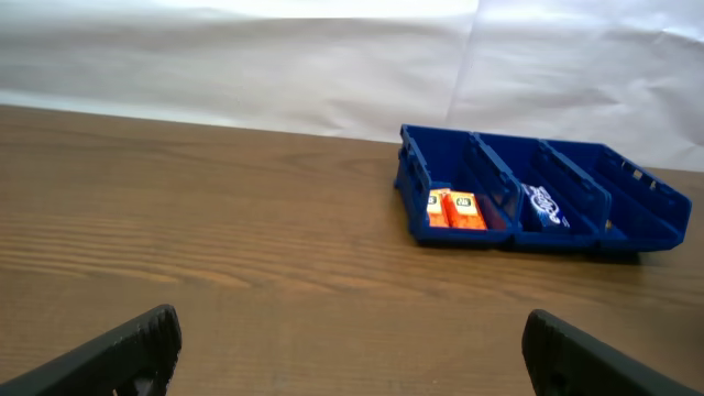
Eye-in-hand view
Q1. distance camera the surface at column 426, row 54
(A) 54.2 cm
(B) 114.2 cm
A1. (A) 54.2 cm

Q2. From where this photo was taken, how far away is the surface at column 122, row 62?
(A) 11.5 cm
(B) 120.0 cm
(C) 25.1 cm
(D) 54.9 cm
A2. (D) 54.9 cm

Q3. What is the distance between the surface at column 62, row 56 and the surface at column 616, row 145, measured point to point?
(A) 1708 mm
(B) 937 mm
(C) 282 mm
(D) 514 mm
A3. (B) 937 mm

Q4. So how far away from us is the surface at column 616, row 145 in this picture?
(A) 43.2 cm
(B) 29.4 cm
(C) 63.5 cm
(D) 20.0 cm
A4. (C) 63.5 cm

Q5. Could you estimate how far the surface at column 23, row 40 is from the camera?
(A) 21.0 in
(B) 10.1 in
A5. (A) 21.0 in

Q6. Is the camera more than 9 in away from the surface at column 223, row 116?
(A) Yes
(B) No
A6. (A) Yes

